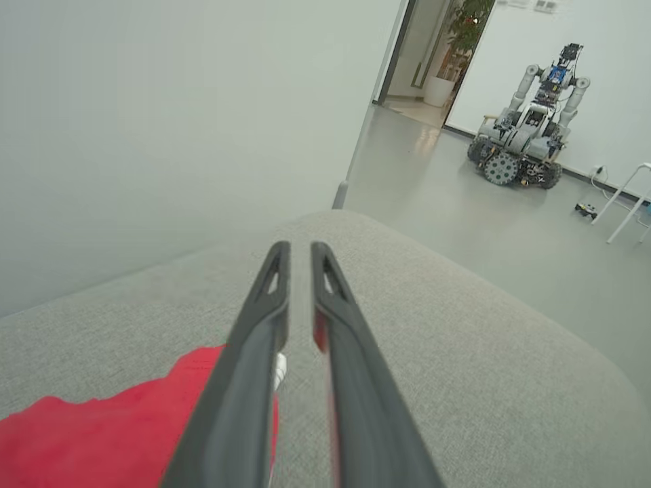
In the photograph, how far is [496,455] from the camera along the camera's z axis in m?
0.271

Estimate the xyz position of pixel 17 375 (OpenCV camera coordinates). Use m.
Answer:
(-0.213, 0.093, 0.205)

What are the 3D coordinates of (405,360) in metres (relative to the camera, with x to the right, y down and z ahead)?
(0.073, 0.109, 0.320)

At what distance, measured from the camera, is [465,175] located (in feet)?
8.780

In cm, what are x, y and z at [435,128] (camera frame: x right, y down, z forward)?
(125.5, -133.8, 391.3)

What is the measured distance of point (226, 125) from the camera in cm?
62.2

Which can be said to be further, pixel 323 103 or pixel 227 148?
pixel 323 103

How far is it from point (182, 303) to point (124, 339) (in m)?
0.061

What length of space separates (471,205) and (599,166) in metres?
1.950

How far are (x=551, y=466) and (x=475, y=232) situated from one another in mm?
1683

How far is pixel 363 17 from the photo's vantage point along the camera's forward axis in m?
0.763

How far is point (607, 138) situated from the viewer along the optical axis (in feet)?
10.150

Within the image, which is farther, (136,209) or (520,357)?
(136,209)

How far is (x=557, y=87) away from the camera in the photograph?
2566 millimetres

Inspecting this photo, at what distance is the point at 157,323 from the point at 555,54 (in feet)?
13.485

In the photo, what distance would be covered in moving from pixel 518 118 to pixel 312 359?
10.116ft

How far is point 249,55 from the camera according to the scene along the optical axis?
0.580m

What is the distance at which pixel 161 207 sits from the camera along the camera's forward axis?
604mm

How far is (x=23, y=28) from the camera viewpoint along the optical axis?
1.074 feet

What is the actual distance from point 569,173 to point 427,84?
7.771ft

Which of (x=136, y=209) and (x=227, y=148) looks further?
(x=227, y=148)

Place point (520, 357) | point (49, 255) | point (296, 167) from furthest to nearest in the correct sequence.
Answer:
1. point (296, 167)
2. point (49, 255)
3. point (520, 357)

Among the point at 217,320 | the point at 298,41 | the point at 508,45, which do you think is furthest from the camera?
the point at 508,45
